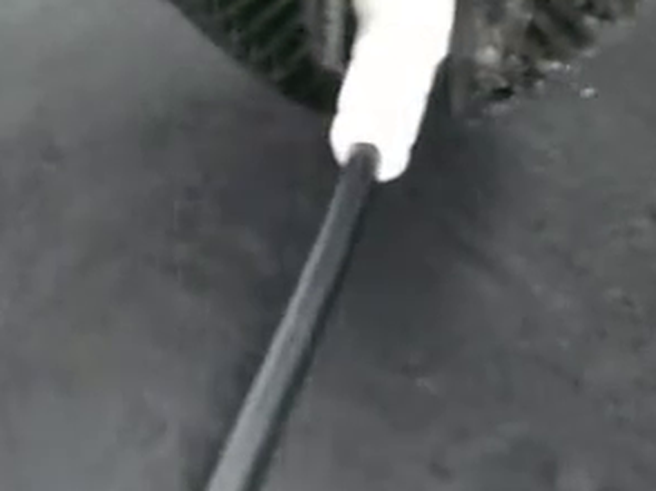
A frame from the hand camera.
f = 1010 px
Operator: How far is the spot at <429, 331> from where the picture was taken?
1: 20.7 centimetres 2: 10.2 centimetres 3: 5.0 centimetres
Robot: 2
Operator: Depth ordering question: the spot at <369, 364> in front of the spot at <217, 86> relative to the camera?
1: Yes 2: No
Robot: 1
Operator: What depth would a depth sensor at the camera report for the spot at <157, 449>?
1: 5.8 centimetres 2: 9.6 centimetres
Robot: 2
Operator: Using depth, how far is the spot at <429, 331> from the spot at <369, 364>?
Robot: 0.7 centimetres.
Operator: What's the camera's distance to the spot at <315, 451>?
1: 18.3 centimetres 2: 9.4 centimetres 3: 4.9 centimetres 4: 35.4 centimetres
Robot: 2
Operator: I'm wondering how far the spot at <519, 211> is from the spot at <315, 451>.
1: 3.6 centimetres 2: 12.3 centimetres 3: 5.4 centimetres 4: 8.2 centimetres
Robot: 1
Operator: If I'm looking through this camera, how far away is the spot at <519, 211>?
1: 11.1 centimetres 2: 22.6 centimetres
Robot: 1
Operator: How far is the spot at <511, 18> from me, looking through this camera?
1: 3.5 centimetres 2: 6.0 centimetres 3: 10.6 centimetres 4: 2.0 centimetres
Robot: 3
